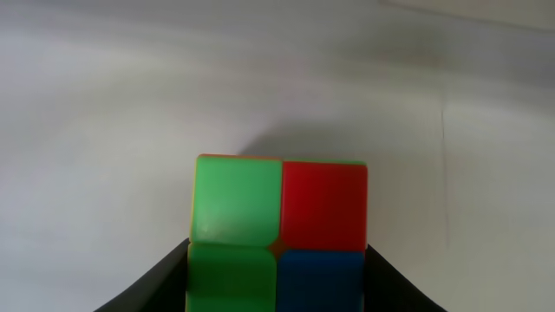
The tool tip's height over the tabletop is 3.8 centimeters.
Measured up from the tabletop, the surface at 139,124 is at 0.0 centimeters.
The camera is 14.1 centimeters above the tabletop.
